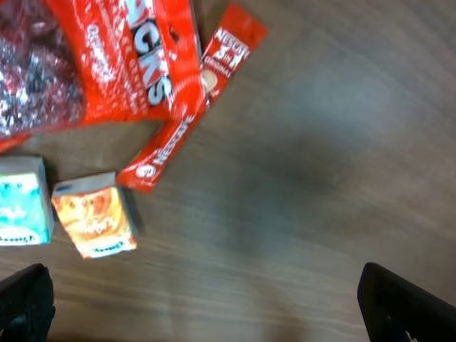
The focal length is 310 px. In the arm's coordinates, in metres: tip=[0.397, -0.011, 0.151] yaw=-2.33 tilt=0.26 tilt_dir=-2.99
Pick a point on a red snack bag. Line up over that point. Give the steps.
Red snack bag: pixel (239, 33)
Going straight down, the gripper lands at: (163, 104)
Offset right in the image ~ 0.056 m
Offset up in the image ~ 0.040 m
Image right, in the arm's axes = (cos(yaw), sin(yaw)) = (cos(-2.33), sin(-2.33)) = (-0.688, -0.725)
Image up, in the arm's axes = (-sin(yaw), cos(yaw)) = (0.725, -0.688)
Move = offset right * image right + offset up * image up = 0.056 * (-0.688, -0.725) + 0.040 * (0.725, -0.688) = (-0.010, -0.068) m
Goal = tip + move = (0.397, -0.011) + (-0.010, -0.068) = (0.387, -0.079) m
Length of the move = sqrt((-0.010)**2 + (-0.068)**2) = 0.069 m
Lined up before the move (within 0.02 m)? 0.069 >= 0.02, so no
